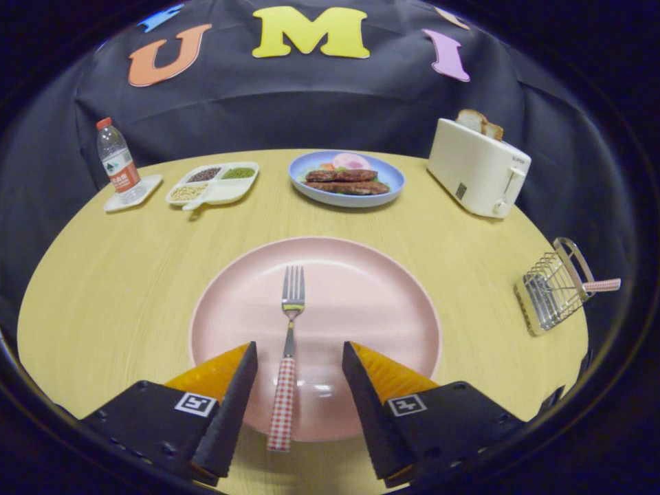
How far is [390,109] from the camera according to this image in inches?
21.38

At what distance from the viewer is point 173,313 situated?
17.1 centimetres

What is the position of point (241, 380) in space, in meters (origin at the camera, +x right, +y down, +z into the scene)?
(-0.045, 0.083, 0.091)

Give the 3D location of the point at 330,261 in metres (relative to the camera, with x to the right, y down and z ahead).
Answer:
(0.000, 0.017, 0.230)

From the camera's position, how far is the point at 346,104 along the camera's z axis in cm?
52.6

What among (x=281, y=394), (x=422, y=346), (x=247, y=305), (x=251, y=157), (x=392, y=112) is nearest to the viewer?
(x=281, y=394)

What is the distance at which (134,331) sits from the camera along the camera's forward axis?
143mm

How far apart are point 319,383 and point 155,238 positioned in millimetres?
300

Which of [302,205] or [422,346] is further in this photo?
[302,205]

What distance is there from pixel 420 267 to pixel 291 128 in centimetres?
57.9

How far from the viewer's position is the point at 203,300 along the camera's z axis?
6.15 inches

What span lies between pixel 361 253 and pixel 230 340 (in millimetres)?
156

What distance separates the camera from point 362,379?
0.095m

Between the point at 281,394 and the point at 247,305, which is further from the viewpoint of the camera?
the point at 247,305

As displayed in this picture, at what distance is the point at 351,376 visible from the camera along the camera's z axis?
0.375 feet

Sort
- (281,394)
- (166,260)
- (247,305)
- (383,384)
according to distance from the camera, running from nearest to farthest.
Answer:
(383,384)
(281,394)
(247,305)
(166,260)

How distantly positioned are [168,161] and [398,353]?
0.840 metres

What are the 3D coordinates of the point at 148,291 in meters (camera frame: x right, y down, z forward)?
(-0.204, 0.056, 0.183)

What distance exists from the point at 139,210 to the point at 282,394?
16.50 inches

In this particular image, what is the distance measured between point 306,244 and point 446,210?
0.283 metres

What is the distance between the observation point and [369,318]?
186 mm

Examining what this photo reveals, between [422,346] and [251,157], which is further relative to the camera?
[251,157]

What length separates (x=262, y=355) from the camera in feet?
0.492
